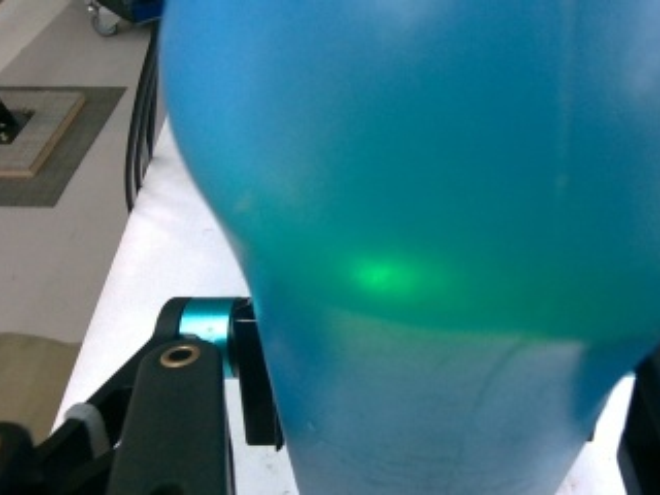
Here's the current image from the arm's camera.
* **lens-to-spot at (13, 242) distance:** 1.2 metres
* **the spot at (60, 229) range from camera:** 1.2 metres
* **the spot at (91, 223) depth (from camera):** 1.2 metres
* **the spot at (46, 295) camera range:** 1.1 metres
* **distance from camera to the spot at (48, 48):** 1.8 metres
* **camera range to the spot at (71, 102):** 1.5 metres
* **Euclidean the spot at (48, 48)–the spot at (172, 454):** 2.2 metres
